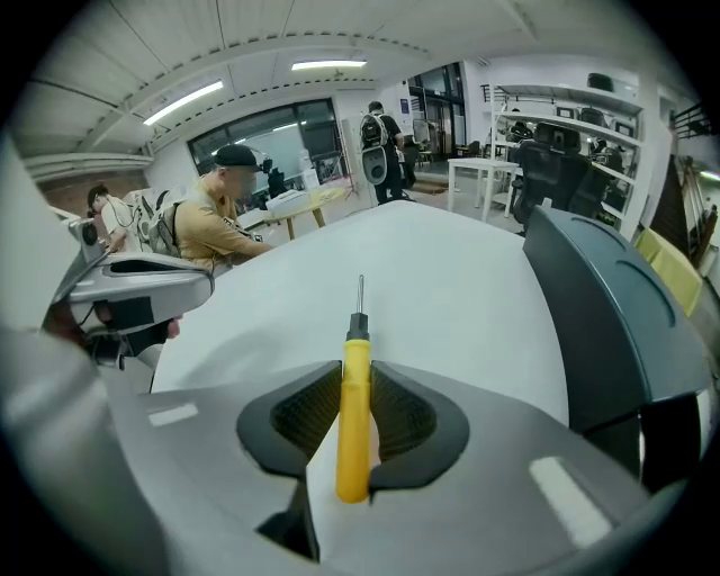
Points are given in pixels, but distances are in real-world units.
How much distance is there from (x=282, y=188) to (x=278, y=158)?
866 mm

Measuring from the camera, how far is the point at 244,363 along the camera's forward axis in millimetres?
157

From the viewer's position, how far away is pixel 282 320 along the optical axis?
0.197 m

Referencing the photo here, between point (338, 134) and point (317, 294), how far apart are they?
17.203 ft

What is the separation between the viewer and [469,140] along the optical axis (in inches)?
198.21

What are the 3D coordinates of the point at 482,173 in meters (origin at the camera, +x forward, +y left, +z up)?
(1.949, -1.854, 1.610)

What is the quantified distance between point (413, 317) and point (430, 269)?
0.264 ft

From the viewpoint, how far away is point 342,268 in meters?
0.251

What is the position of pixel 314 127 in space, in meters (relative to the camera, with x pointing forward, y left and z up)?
(3.405, 1.118, 3.954)

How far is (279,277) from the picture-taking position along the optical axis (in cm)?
26.6

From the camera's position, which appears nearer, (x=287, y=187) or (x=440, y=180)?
(x=440, y=180)

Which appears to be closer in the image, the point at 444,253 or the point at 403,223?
the point at 444,253

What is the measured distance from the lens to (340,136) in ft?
11.868

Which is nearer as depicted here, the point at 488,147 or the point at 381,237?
the point at 381,237

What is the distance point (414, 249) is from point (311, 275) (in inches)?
6.44

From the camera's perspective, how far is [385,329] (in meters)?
0.162

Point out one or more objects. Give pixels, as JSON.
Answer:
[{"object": "yellow handle", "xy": [354, 419]}]

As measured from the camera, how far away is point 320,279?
24.1 centimetres
